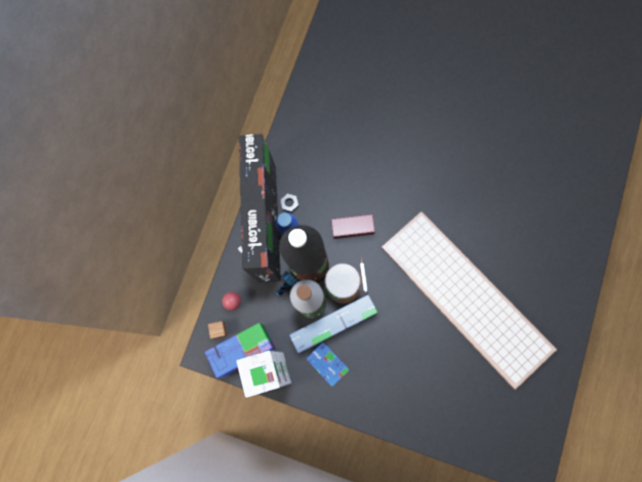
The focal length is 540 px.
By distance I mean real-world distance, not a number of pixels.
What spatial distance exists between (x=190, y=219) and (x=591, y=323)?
1.362 metres

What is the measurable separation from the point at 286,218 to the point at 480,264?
0.470m

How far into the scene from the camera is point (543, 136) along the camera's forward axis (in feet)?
4.331

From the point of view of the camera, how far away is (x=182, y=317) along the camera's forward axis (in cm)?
206.1

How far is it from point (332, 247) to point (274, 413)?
932 mm

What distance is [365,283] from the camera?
1.262 meters

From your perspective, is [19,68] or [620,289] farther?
[620,289]

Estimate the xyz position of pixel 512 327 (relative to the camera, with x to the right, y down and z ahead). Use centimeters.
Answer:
(43.2, 19.6, 120.8)

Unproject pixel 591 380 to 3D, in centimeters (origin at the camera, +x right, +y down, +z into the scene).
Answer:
(96.8, 50.1, 191.8)

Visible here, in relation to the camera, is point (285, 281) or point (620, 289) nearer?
point (285, 281)

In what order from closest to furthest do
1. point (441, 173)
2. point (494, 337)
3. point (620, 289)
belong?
point (494, 337), point (441, 173), point (620, 289)

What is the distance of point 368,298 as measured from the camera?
1.220 metres

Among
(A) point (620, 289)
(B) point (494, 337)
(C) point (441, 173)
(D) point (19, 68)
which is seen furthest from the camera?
(A) point (620, 289)

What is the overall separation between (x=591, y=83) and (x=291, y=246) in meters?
0.902

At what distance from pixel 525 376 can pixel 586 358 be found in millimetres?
912

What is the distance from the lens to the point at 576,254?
125.2cm

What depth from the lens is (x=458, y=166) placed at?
131.7cm

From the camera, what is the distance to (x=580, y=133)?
131.6 centimetres

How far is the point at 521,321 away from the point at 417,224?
0.321 m

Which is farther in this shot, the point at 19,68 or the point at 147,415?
the point at 147,415

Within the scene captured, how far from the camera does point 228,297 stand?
1.239 meters

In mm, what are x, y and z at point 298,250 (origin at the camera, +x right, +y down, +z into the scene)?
(-42, 18, 1008)

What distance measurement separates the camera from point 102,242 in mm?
1429
